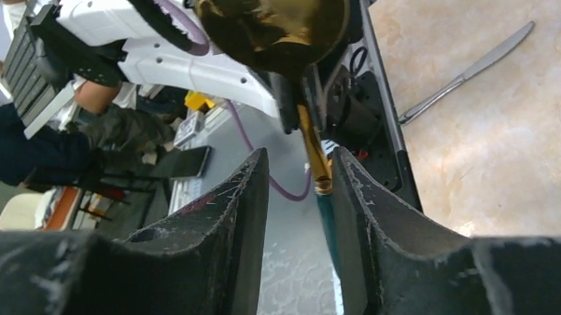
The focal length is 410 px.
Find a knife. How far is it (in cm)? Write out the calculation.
Pixel: (501, 50)
Edge pixels: (400, 123), (534, 26)
Apparent size = sqrt((534 - 400)^2 + (123 - 26)^2) = 165 px
True size ≈ 18.6 cm
Distance = focal length * true size / apparent size = 410 * 18.6 / 165 = 46.2 cm
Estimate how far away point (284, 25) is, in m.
0.121
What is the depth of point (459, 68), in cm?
48.2
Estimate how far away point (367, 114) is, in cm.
51.5
